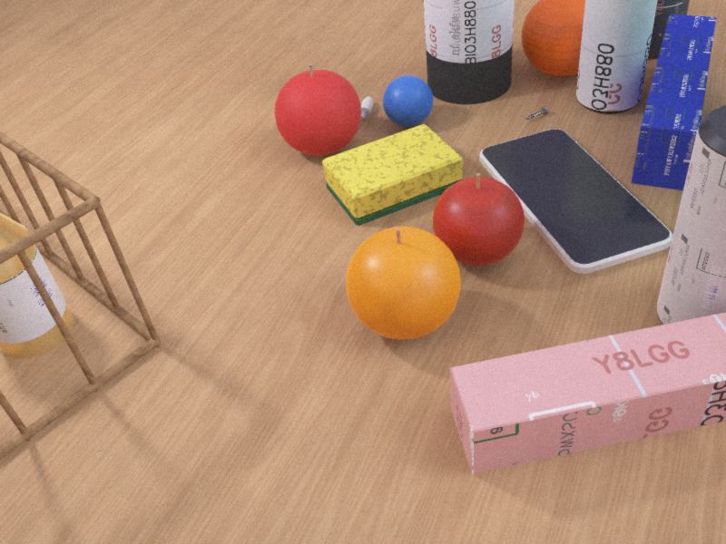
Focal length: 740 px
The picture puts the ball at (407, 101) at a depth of 60 cm.
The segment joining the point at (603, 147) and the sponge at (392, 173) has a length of 18 cm.
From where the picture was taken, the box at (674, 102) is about 53 cm away.
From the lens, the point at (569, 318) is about 45 cm away.
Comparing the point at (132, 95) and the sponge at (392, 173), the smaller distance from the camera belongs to the sponge at (392, 173).
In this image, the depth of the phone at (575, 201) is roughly 52 cm.
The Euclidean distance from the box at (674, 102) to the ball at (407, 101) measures 20 cm.
